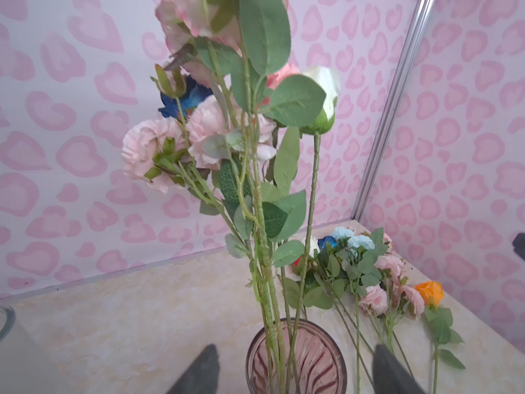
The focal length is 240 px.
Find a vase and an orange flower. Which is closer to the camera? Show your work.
Vase: pixel (320, 366), depth ≈ 25.7 cm
Orange flower: pixel (430, 289), depth ≈ 60.5 cm
Comparison: 25.7 < 60.5
Answer: vase
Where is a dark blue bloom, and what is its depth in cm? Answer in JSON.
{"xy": [197, 93], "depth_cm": 26.9}
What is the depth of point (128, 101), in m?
0.446
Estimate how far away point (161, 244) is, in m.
0.604
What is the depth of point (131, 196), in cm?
51.9
